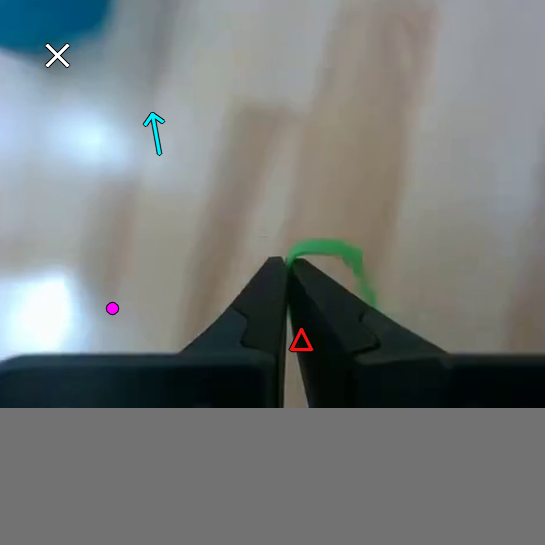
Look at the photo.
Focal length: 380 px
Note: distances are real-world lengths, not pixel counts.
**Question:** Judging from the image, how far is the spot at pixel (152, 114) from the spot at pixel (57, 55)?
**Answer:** The distance is about 11 cm.

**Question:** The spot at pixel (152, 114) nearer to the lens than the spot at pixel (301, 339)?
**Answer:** no

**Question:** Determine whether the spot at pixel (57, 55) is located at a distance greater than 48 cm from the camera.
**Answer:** no

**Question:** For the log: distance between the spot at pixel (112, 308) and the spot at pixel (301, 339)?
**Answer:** Approximately 16 cm.

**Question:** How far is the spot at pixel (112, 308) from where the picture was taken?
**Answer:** 21 cm, roughly.

